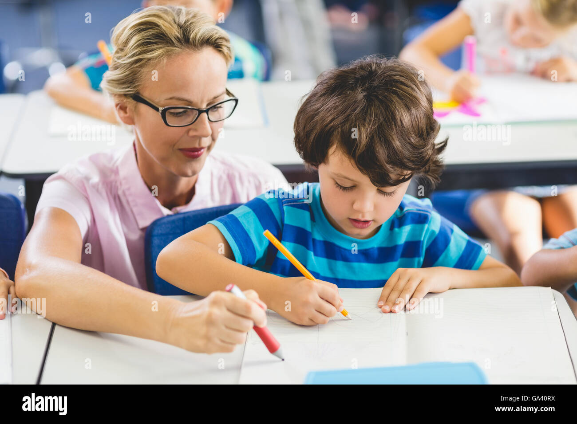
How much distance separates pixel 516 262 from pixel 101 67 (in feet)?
5.22

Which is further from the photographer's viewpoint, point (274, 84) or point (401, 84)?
point (274, 84)

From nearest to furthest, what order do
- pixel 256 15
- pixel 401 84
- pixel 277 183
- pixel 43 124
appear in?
pixel 401 84 < pixel 277 183 < pixel 43 124 < pixel 256 15

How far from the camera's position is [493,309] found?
1130mm

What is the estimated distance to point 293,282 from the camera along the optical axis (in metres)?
1.11

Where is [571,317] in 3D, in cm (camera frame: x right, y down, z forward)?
(52, 19, 110)

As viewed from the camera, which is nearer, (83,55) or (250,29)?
(83,55)

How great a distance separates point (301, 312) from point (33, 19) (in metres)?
4.51

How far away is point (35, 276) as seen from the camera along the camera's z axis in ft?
3.60

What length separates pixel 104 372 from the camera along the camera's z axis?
969mm

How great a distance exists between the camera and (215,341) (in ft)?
3.06

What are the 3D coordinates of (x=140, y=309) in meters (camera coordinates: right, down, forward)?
(-0.25, 0.16, 1.01)

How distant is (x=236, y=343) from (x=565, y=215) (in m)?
1.39

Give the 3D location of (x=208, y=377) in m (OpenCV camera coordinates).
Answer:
(-0.13, 0.26, 0.96)

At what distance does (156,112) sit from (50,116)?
0.96 metres

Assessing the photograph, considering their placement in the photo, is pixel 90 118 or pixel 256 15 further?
pixel 256 15

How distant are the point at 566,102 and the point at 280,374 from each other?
1635mm

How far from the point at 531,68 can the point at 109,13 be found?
3516mm

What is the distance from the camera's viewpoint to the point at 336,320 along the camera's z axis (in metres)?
1.10

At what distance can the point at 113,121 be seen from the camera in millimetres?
2045

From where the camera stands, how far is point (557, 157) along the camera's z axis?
180 centimetres

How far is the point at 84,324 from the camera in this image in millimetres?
1051
